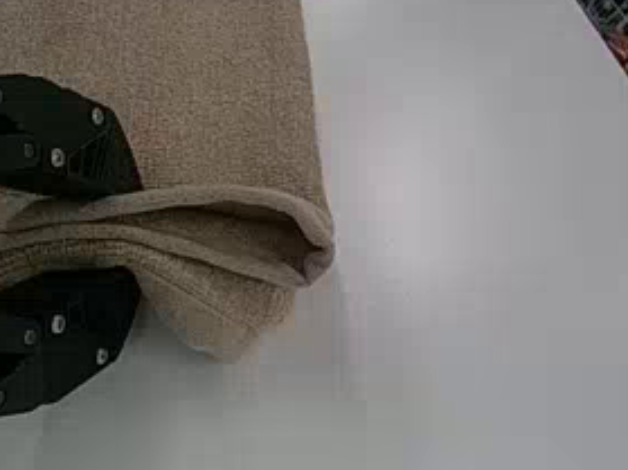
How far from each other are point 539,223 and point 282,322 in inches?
7.42

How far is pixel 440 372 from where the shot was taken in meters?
0.220

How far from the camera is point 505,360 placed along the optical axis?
0.238 meters

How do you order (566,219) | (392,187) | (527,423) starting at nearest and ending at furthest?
(527,423)
(392,187)
(566,219)

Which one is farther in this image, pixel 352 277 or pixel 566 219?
pixel 566 219

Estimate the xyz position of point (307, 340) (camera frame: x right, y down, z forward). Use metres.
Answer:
(-0.003, 0.044, 0.204)

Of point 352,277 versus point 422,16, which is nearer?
point 352,277

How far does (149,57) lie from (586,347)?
11.01 inches

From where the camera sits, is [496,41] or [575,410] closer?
[575,410]

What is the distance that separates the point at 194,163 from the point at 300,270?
2.83 inches

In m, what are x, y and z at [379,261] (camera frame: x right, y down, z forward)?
(0.032, 0.013, 0.240)

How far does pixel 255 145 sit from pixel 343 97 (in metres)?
0.083

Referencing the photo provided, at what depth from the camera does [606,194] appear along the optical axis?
352 millimetres

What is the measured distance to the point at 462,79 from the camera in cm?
36.0

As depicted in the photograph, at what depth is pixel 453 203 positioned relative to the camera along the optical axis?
0.283 metres

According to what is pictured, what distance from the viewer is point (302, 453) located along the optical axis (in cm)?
18.0

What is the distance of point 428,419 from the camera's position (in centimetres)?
20.6

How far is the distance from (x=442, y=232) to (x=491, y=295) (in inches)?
1.65

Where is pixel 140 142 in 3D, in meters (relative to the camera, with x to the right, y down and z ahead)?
(-0.080, -0.043, 0.225)

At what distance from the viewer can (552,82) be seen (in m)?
0.413

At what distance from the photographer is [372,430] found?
19.4 cm

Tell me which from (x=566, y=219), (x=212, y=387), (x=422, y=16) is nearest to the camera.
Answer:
(x=212, y=387)
